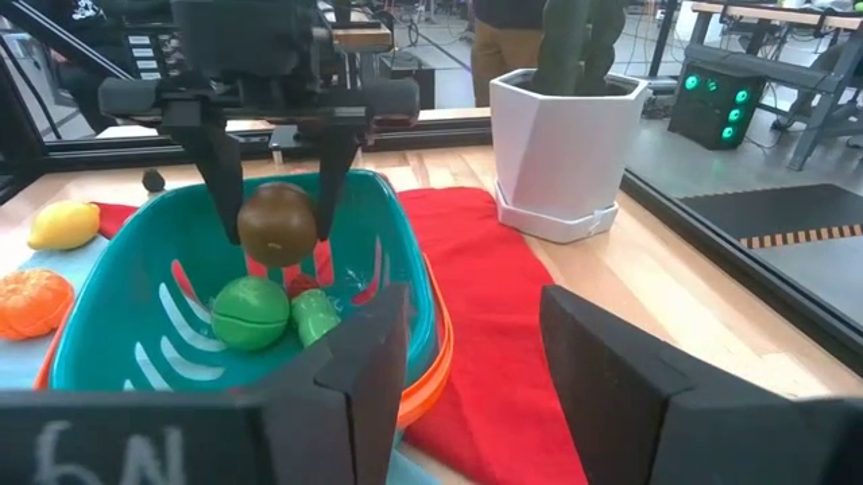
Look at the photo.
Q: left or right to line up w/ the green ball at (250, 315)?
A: The green ball at (250, 315)? left.
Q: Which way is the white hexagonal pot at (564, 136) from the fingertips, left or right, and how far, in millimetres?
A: 104 millimetres right to line up with the white hexagonal pot at (564, 136).
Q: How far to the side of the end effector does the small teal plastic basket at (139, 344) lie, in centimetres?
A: Something like 17.2 centimetres left.
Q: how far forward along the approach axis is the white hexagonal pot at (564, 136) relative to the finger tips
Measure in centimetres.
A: The white hexagonal pot at (564, 136) is 28.6 centimetres ahead.
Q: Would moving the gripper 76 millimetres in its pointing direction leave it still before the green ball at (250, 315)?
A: yes
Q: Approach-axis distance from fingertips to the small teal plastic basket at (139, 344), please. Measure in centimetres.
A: 11.0 centimetres more.
